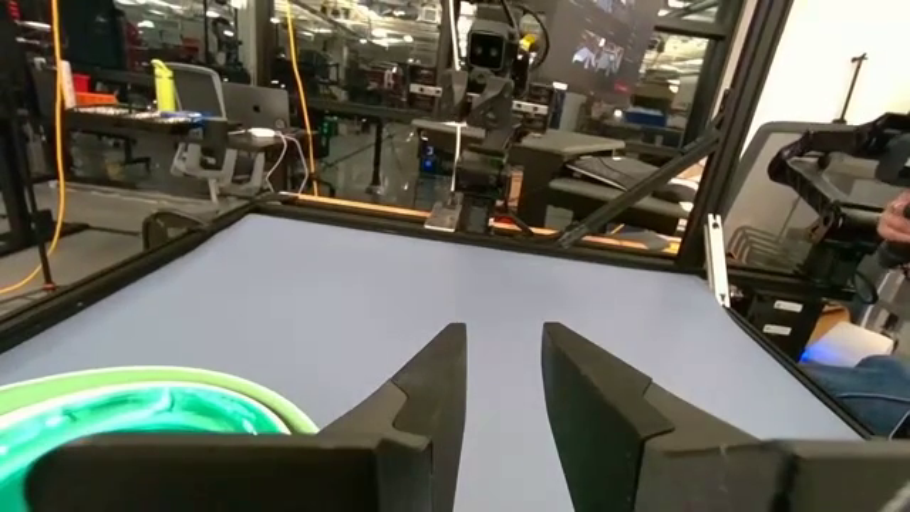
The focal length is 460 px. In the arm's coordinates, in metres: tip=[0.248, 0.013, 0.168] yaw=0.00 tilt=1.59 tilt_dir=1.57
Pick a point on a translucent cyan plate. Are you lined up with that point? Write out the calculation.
Translucent cyan plate: pixel (150, 406)
Going straight down, the gripper lands: below the picture
Gap right in the picture: about -0.180 m
Gap up in the picture: about 0.139 m
Picture right, in the arm's axes = (cos(yaw), sin(yaw)) = (cos(0.00), sin(0.00)) = (1.000, 0.000)
Picture up, in the arm's axes = (-sin(yaw), cos(yaw)) = (0.000, 1.000)
Move = gap right * picture right + gap up * picture up = -0.180 * (1.000, 0.000) + 0.139 * (0.000, 1.000) = (-0.180, 0.139) m
Goal = tip + move = (0.248, 0.013) + (-0.180, 0.139) = (0.068, 0.152) m
Distance to move = sqrt((-0.180)^2 + 0.139^2) = 0.227 m
Lined up (within 0.02 m)? 0.227 >= 0.02, so no
